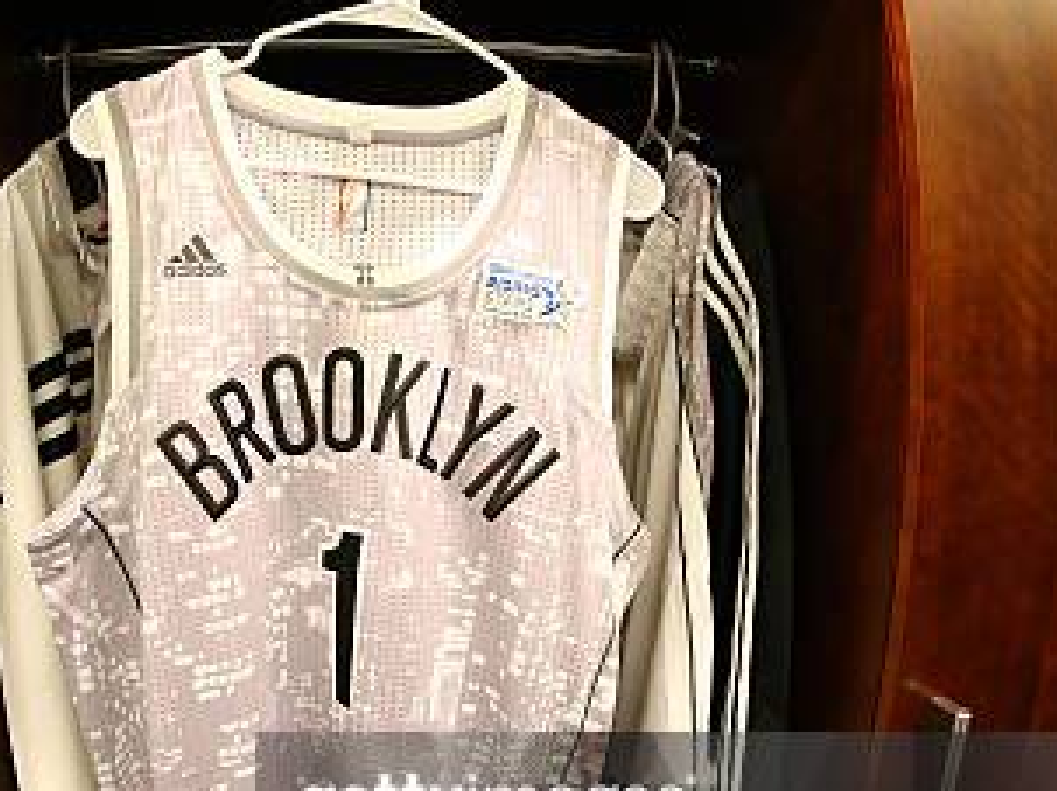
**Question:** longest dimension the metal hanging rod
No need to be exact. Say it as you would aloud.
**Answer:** fifty-five centimetres

